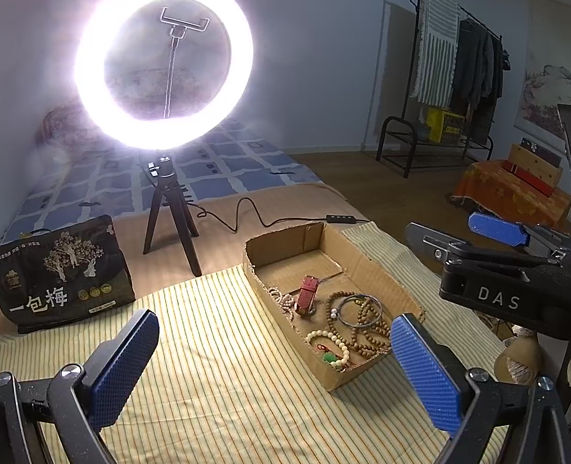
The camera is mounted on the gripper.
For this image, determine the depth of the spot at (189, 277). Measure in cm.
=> The depth is 45.2 cm.
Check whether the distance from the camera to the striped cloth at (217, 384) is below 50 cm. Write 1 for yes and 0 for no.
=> 1
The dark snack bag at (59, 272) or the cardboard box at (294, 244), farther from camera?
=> That would be the cardboard box.
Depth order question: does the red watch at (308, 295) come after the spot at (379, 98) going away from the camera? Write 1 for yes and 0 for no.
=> 0
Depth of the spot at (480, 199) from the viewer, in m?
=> 1.380 m from the camera.
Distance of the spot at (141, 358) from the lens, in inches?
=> About 3.3 in.
